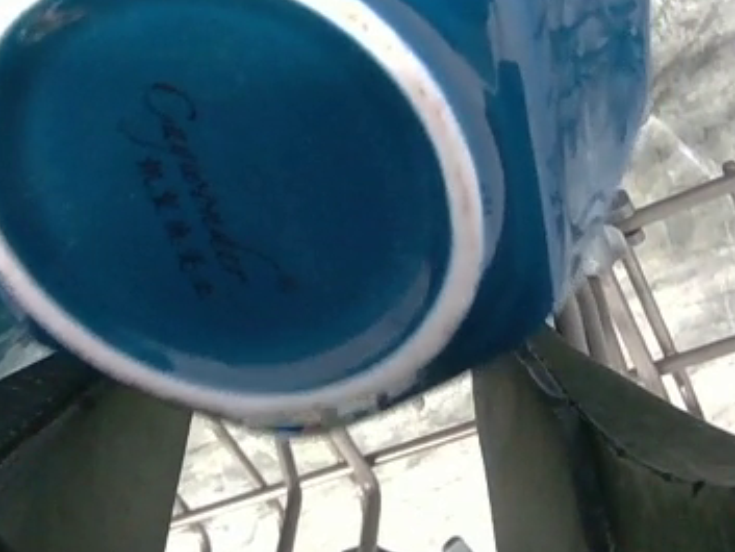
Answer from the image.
[request] Which of these two is further from the camera: the surface at (x=502, y=398), the surface at (x=246, y=550)?
[reply] surface at (x=246, y=550)
[request] Which of the surface at (x=425, y=248) and the surface at (x=184, y=503) is at the front, depth-wise?
[reply] surface at (x=425, y=248)
[request] What's the depth of the surface at (x=644, y=382) in this frame in inches? No need to be exact. Digits only.
[reply] 11
[request] What's the as-the-crow-flies distance from the surface at (x=644, y=382) to the surface at (x=184, y=503) in inches? No need to be exact. Digits only.
[reply] 7
[request] I want to know how far the surface at (x=407, y=171) is from the camera. Use inches. No need to be exact. Digits only.
[reply] 3
[request] From the camera, how far is the surface at (x=665, y=413) in inches? No need to be exact. Digits only.
[reply] 3
